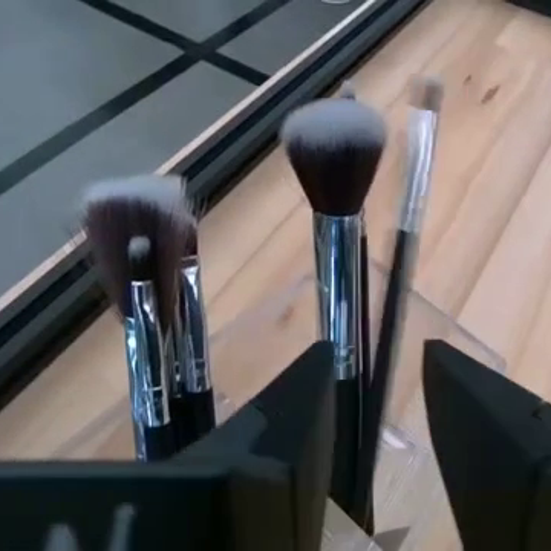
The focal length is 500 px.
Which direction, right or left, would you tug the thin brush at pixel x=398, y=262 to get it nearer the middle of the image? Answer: Left.
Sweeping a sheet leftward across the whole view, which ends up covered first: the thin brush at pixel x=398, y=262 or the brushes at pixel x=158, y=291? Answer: The thin brush.
